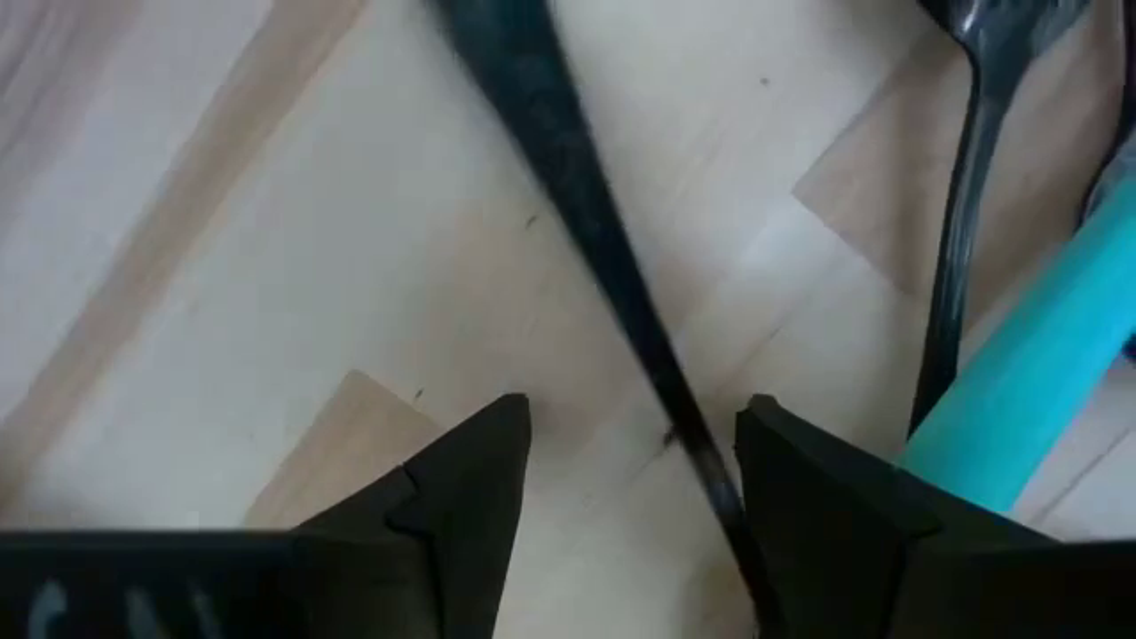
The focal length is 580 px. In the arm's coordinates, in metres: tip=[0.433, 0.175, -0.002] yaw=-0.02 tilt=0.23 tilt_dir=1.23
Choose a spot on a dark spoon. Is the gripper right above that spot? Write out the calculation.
Dark spoon: at (1003, 29)
Where the gripper would land: (630, 420)
Offset right in the picture ≈ 0.050 m
Offset up in the picture ≈ 0.064 m
Picture right, in the arm's axes = (cos(yaw), sin(yaw)) = (cos(-0.02), sin(-0.02)) = (1.000, -0.020)
Picture up, in the arm's axes = (-sin(yaw), cos(yaw)) = (0.020, 1.000)
Move = offset right × picture right + offset up × picture up = 0.050 × (1.000, -0.020) + 0.064 × (0.020, 1.000) = (0.051, 0.063) m
New position = tip + move = (0.433, 0.175) + (0.051, 0.063) = (0.484, 0.238) m
Distance to move = √(0.051² + 0.063²) = 0.081 m
Lined up (within 0.02 m)? 0.081 ≥ 0.02, so no
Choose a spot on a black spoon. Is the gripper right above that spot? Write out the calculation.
Black spoon: at (499, 29)
Where the gripper would land: (630, 420)
Offset right in the picture ≈ -0.023 m
Offset up in the picture ≈ 0.067 m
Picture right, in the arm's axes = (cos(yaw), sin(yaw)) = (cos(-0.02), sin(-0.02)) = (1.000, -0.020)
Picture up, in the arm's axes = (-sin(yaw), cos(yaw)) = (0.020, 1.000)
Move = offset right × picture right + offset up × picture up = -0.023 × (1.000, -0.020) + 0.067 × (0.020, 1.000) = (-0.022, 0.067) m
New position = tip + move = (0.433, 0.175) + (-0.022, 0.067) = (0.411, 0.242) m
Distance to move = √((-0.022)² + 0.067²) = 0.071 m
Lined up (within 0.02 m)? 0.071 ≥ 0.02, so no
